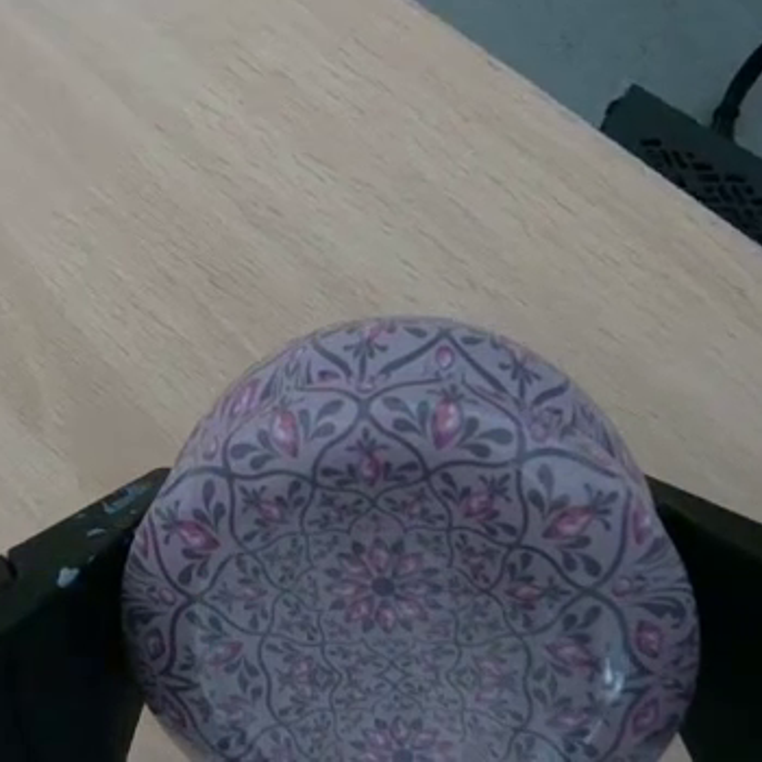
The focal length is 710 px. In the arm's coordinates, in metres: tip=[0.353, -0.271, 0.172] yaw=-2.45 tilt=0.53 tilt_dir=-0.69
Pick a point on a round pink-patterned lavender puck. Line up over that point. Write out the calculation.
Round pink-patterned lavender puck: at (412, 547)
Where the gripper would land: (384, 494)
Offset right in the picture ≈ 0.003 m
Offset up in the picture ≈ -0.005 m
Picture right, in the arm's axes = (cos(yaw), sin(yaw)) = (cos(-2.45), sin(-2.45)) = (-0.770, -0.638)
Picture up, in the arm's axes = (-sin(yaw), cos(yaw)) = (0.638, -0.770)
Move = offset right × picture right + offset up × picture up = 0.003 × (-0.770, -0.638) + (-0.005) × (0.638, -0.770) = (-0.005, 0.002) m
Target = tip + move = (0.353, -0.271) + (-0.005, 0.002) = (0.348, -0.269) m
Length of the move = √((-0.005)² + 0.002²) = 0.005 m
Lined up to begin with (within 0.02 m)? 0.005 < 0.02, so yes
